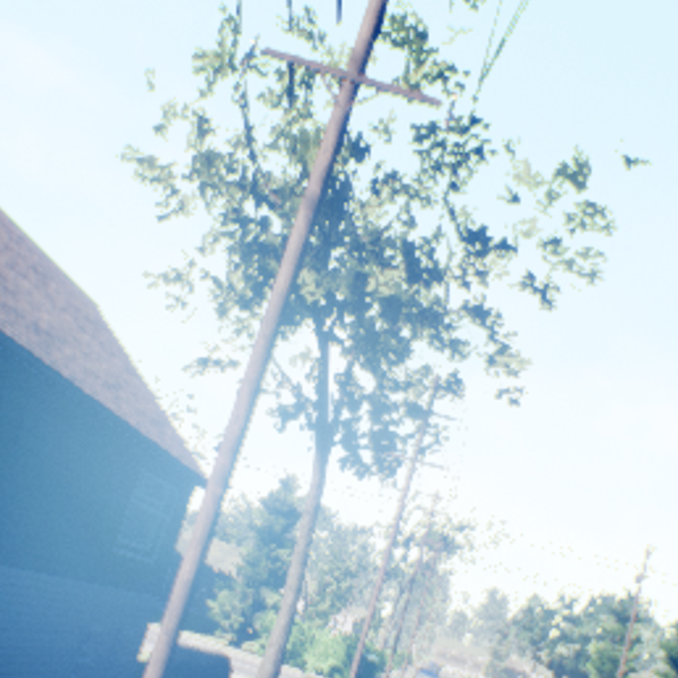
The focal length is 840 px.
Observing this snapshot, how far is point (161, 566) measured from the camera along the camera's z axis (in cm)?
2214

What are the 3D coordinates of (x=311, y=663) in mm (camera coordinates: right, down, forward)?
(-1585, 18492, 45424)

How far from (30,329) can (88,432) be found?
2.79 metres

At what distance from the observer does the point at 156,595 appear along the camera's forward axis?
22.2 m

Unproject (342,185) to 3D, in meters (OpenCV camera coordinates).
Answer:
(0.11, -4.80, 28.46)

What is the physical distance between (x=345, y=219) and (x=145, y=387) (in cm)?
855

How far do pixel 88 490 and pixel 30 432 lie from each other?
2.94m

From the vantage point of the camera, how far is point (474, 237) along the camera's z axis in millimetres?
28342

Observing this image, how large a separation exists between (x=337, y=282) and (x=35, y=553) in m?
14.7

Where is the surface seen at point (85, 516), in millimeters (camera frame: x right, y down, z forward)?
(-5336, 3809, 17265)

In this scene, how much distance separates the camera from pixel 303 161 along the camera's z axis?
28.7 meters

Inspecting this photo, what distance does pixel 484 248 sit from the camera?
29594mm

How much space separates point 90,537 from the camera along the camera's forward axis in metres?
17.7

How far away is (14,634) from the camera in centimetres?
1538

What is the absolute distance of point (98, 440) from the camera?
1717cm

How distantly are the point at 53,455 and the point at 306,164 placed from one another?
16.0 metres

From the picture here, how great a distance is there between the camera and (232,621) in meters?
47.1
